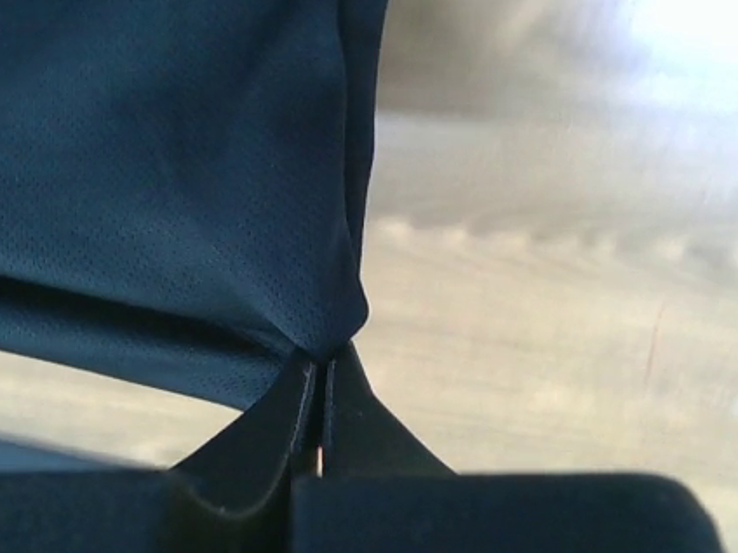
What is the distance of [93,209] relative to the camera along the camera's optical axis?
0.139 metres

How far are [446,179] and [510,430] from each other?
12.5 cm

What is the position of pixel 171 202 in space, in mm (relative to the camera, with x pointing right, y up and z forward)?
(-40, 15, 137)

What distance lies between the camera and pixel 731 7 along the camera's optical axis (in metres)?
0.166

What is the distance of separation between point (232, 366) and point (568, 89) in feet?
0.385

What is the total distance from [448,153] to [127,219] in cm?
10.5

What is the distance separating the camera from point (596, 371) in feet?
0.839

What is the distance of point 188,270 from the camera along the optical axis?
139 millimetres

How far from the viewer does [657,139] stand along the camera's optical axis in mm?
192

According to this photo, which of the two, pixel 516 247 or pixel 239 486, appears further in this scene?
pixel 516 247

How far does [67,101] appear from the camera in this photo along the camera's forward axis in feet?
0.463

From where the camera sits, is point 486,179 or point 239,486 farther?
point 486,179

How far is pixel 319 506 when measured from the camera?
33 millimetres

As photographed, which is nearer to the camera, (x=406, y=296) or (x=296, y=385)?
(x=296, y=385)

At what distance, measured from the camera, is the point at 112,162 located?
0.138 m

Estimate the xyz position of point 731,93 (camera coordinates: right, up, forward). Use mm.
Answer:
(95, 48, 179)

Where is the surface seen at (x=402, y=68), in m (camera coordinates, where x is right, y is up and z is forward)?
(0.010, 0.059, 0.194)

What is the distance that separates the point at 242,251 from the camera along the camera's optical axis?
0.135 meters

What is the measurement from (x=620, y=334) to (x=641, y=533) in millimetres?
223

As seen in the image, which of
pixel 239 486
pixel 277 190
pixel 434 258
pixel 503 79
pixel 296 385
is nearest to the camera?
pixel 239 486

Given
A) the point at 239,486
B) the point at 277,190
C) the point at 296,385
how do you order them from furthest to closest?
the point at 277,190
the point at 296,385
the point at 239,486

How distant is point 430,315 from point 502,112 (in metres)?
0.087

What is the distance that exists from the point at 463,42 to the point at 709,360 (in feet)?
0.467
